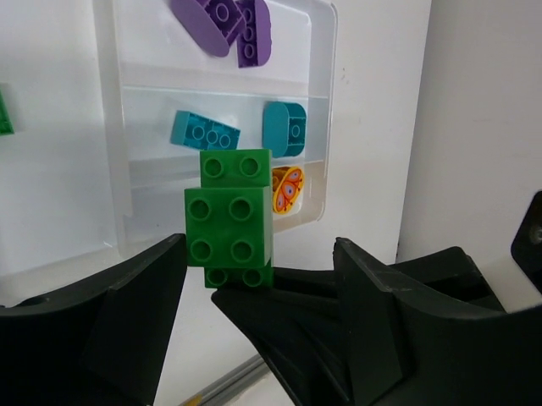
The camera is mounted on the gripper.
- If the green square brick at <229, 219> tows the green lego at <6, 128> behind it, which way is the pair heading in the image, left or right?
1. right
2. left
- 1. right
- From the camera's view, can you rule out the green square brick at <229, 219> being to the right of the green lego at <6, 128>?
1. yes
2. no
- 2. no
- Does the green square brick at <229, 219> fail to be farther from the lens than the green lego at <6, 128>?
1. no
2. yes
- 2. yes
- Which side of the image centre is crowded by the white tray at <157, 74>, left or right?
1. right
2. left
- 2. left
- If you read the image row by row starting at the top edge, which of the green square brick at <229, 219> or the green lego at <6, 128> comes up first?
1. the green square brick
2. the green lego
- 2. the green lego
